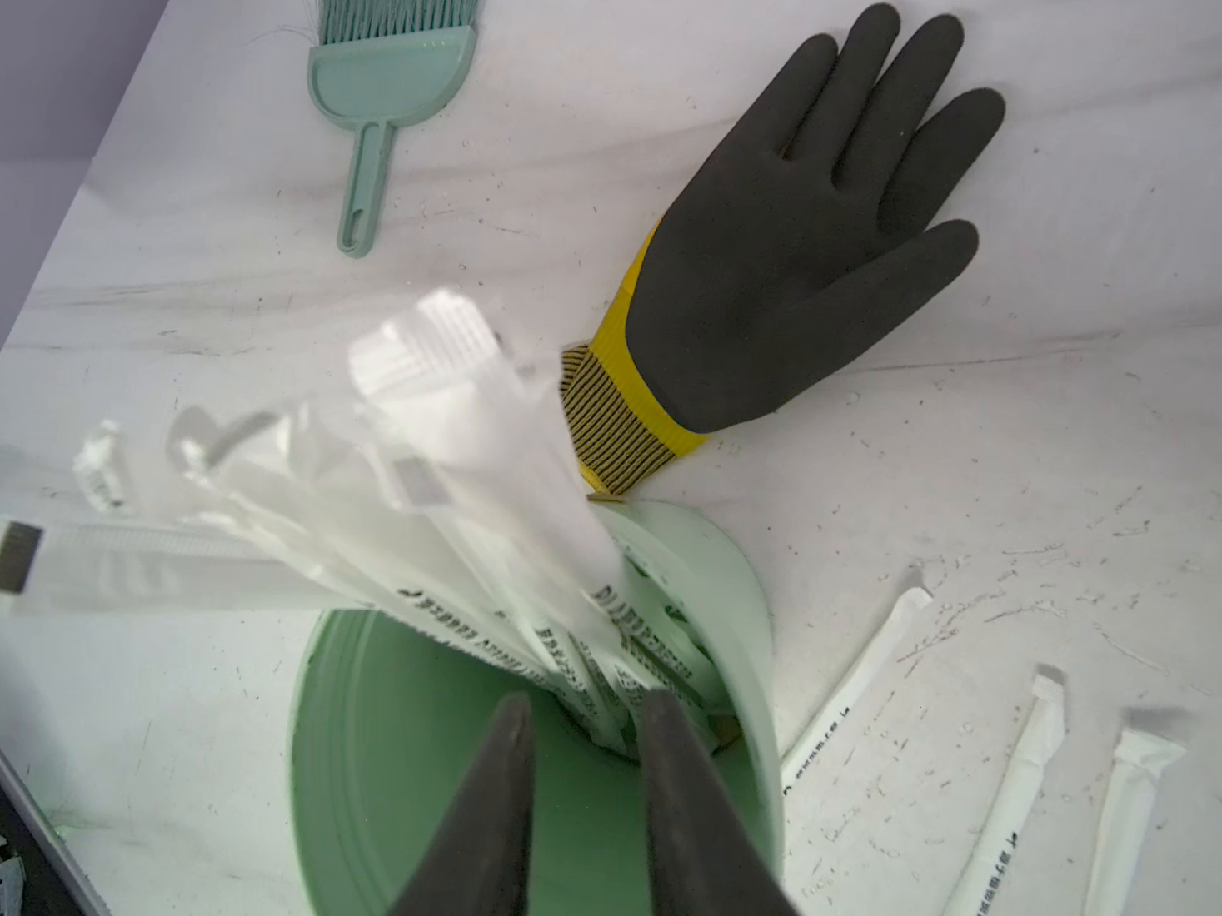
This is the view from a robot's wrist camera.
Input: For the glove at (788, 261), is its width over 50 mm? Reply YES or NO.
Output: YES
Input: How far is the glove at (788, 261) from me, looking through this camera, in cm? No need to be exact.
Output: 24 cm
